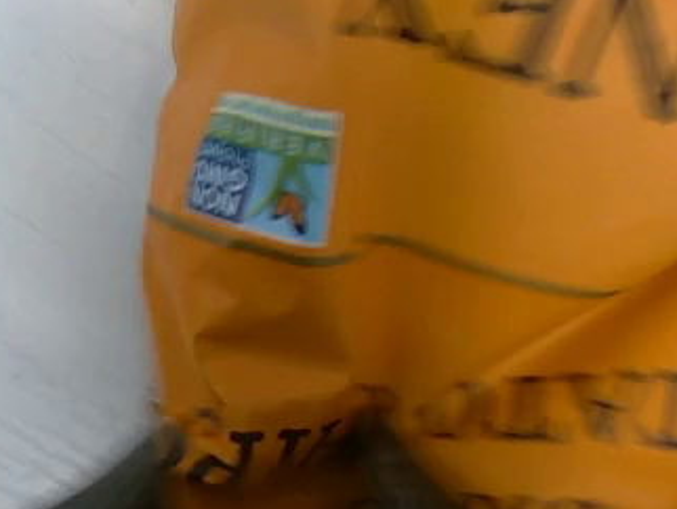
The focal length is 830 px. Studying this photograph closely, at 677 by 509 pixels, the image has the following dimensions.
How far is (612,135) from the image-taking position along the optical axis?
13.2cm

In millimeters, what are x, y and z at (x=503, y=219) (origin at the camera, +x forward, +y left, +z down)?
(132, -26, -5)

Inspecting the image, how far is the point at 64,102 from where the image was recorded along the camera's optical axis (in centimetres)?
15.6

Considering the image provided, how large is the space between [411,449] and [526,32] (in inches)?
2.58

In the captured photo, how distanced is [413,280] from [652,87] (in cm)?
4.7

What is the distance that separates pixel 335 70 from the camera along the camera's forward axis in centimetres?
12.7

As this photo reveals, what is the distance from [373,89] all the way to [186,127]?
0.098ft

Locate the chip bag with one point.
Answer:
[564, 249]

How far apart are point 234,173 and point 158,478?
47 mm

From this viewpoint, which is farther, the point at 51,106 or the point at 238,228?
the point at 51,106

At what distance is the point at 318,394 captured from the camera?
12.9 cm

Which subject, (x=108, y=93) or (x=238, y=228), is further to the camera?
(x=108, y=93)

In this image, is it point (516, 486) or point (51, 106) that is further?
point (51, 106)

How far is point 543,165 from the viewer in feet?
0.432

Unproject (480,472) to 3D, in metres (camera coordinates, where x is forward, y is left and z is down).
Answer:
(0.134, -0.024, 0.036)

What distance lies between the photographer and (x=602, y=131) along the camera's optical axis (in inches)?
5.20

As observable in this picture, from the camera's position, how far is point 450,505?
0.099 meters

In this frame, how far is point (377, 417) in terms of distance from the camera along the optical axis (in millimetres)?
137
